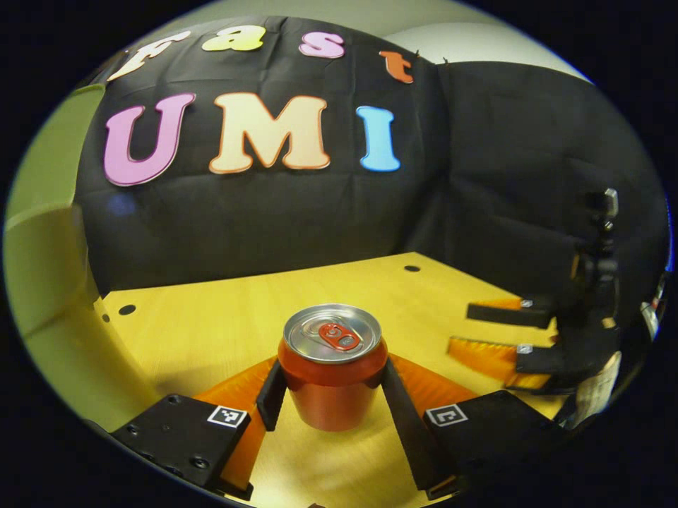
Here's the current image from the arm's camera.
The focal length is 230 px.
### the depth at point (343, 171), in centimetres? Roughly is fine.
65 cm or so.

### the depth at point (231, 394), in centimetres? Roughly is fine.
8 cm or so.

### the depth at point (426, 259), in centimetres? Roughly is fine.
80 cm or so.

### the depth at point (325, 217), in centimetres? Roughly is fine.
68 cm or so.

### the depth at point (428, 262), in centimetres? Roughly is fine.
78 cm or so.

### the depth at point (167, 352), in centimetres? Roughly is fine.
27 cm or so.

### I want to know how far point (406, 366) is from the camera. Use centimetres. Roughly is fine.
That's 11 cm.

